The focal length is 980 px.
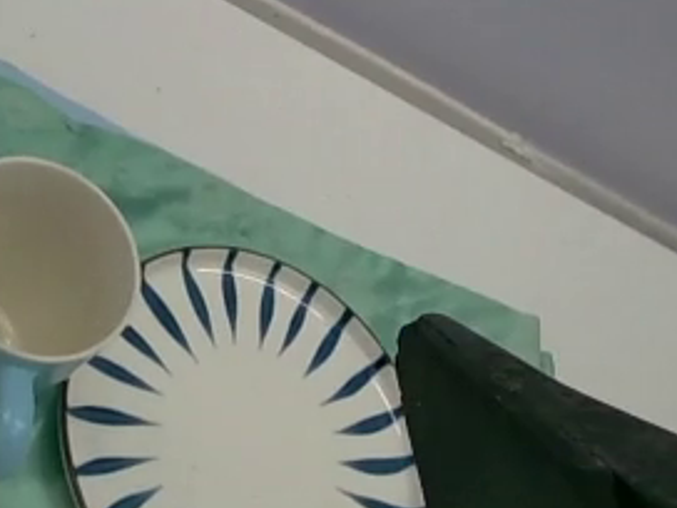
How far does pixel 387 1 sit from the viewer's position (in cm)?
66.9

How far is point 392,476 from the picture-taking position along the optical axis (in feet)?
1.682

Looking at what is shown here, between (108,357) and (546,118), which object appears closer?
(108,357)

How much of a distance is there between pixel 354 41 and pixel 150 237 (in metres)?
0.273

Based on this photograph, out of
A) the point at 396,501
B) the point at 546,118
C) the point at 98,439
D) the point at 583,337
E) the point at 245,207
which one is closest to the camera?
the point at 98,439

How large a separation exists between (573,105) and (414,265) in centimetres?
20.4

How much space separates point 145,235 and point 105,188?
32mm

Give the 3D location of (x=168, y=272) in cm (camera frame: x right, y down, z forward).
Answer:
(-8.6, 0.9, 48.7)

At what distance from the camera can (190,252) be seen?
49.6cm

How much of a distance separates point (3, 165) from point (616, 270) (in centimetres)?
50.1

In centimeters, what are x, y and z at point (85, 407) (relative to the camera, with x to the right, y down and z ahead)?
(-11.2, 6.8, 42.4)

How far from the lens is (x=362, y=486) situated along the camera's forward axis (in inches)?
19.68

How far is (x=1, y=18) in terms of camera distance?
1.689 feet

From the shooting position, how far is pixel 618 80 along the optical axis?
2.322 feet

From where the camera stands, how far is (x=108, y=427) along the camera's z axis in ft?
1.404

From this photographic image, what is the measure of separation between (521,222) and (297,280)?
0.221 m

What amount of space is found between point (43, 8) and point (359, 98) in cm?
22.3

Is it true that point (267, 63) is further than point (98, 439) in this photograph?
Yes

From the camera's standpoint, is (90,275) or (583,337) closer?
(90,275)

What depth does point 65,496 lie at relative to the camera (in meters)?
0.407

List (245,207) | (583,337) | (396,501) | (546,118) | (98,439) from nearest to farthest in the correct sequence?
(98,439)
(396,501)
(245,207)
(583,337)
(546,118)

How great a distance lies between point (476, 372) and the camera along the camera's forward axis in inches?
4.77

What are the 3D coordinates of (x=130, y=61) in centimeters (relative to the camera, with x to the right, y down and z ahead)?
(-12.1, -11.3, 55.5)
